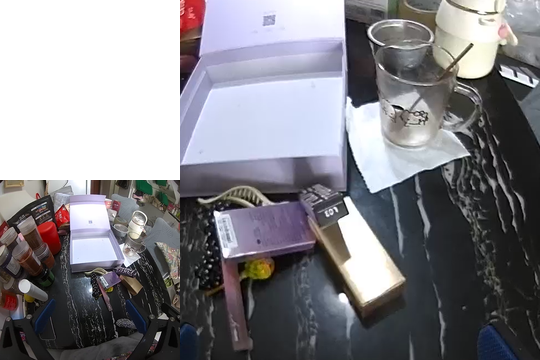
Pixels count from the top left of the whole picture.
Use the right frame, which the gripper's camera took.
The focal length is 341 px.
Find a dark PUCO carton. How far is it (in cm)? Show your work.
Location: (324, 201)
Opposite edges: (307, 213), (342, 194)
Apparent size = √((342 − 307)² + (213 − 194)²) = 40 px
True size ≈ 3.1 cm
Depth = focal length × true size / apparent size = 341 × 3.1 / 40 = 26.4 cm
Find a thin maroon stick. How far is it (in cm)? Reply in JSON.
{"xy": [238, 306], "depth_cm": 29.7}
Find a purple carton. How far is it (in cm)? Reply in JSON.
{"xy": [263, 228], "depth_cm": 31.4}
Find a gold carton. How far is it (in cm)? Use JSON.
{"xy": [359, 262], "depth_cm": 28.8}
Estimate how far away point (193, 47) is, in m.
0.476
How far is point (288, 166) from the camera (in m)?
0.336
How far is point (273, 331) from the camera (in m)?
0.301
